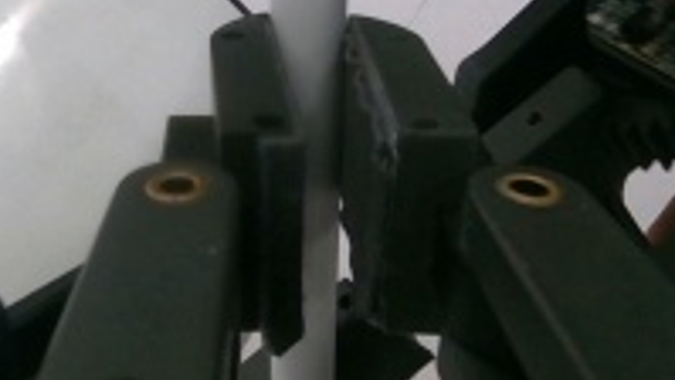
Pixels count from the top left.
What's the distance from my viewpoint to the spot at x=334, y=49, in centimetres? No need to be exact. roughly 11 cm
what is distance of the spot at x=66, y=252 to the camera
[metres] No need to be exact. roughly 0.20 m
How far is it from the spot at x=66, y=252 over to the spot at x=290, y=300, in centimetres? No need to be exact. roughly 13 cm
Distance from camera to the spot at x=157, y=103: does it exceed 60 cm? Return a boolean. false
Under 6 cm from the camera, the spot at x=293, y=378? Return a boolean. false
